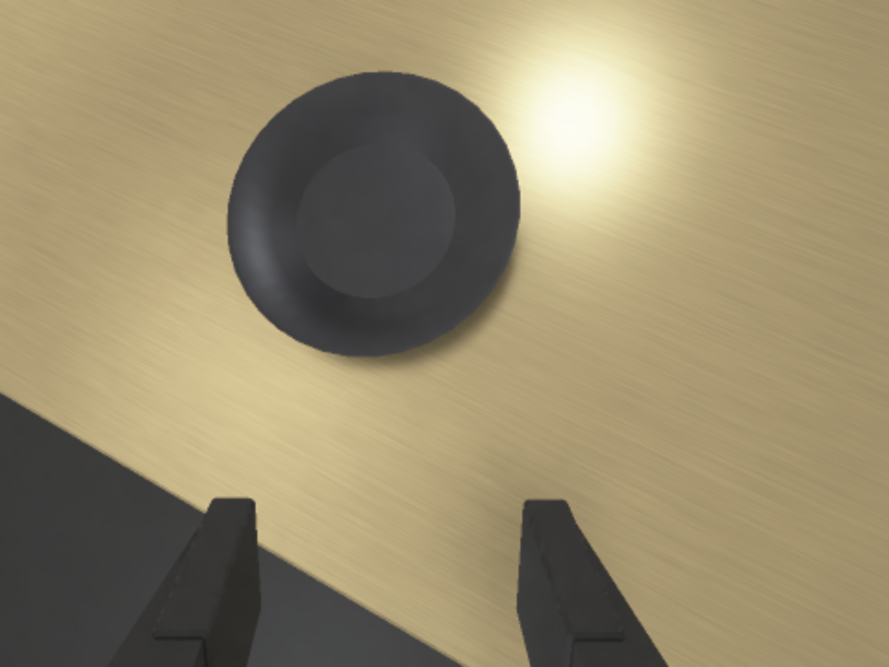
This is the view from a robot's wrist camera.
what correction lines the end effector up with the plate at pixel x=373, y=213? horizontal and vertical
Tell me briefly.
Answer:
Go 0.9 cm left and 0.4 cm up.
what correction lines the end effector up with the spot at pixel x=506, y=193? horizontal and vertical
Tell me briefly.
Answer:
Go 6.0 cm right and 1.8 cm up.
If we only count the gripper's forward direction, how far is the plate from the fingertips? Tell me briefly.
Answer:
The plate: 31.2 cm.
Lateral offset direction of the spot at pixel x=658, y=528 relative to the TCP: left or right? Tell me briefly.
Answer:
I'm going with right.
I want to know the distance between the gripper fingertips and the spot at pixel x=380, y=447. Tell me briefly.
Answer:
27.6 cm away.
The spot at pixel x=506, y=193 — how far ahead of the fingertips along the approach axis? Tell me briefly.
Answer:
The spot at pixel x=506, y=193 is 29.0 cm ahead.
